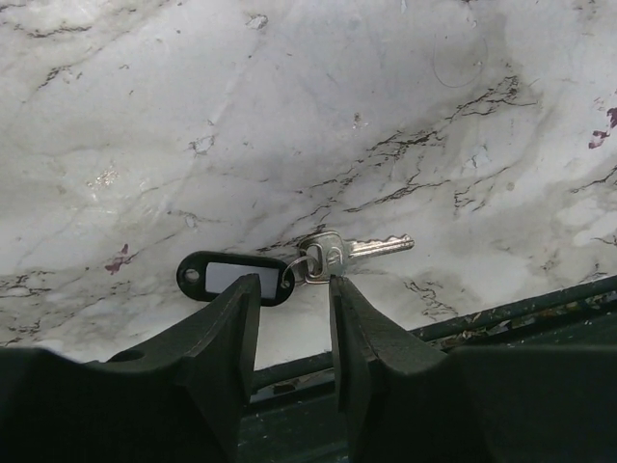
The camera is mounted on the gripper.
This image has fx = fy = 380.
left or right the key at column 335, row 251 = Right.
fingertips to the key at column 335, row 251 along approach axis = 0.021 m.
